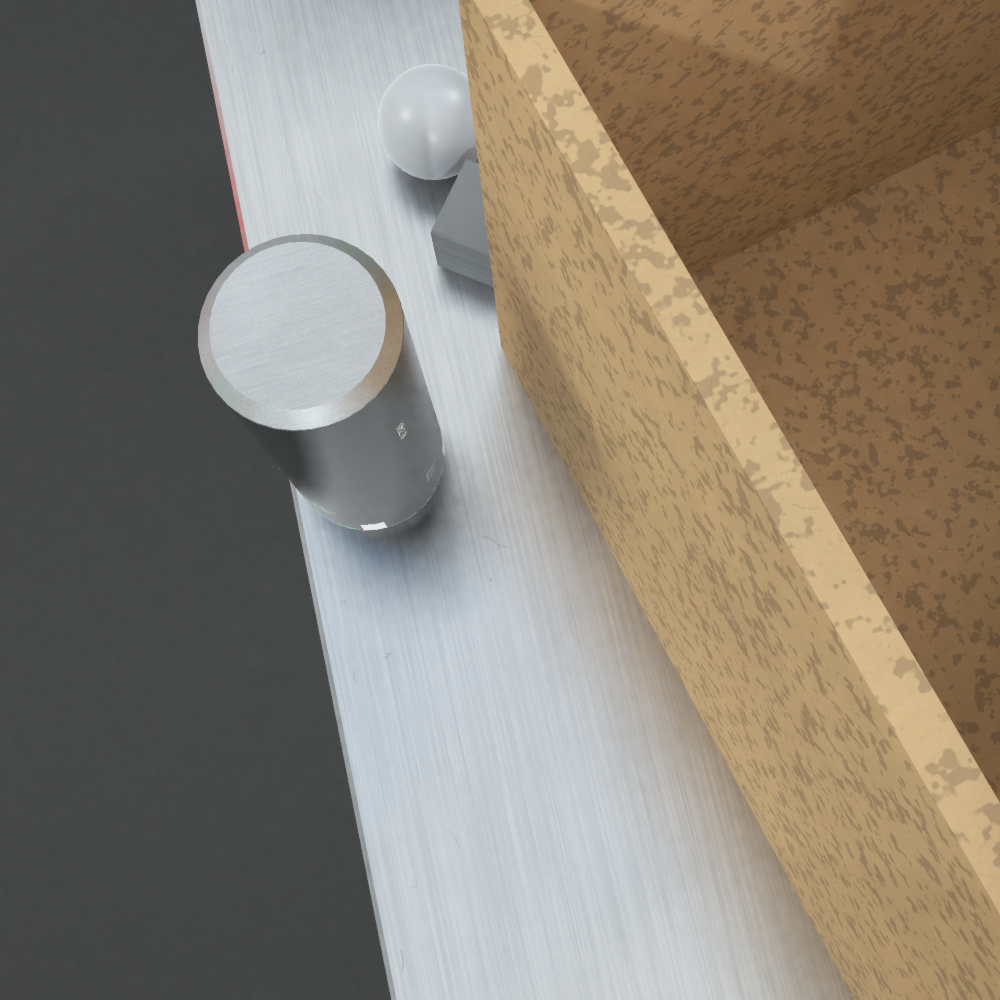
sensor-to-can at (325, 377) distance	0.328m
the spot at pixel (5, 971) camera depth	1.138m
the ball at (428, 122) to the can at (325, 377) dist	0.157m
spatial distance the spot at pixel (517, 74) to the spot at pixel (896, 723)	0.137m
the ball at (428, 122) camera distance	0.449m
measured depth of the spot at pixel (213, 687)	1.185m
spatial distance the spot at pixel (213, 687) to the spot at pixel (931, 281)	0.866m
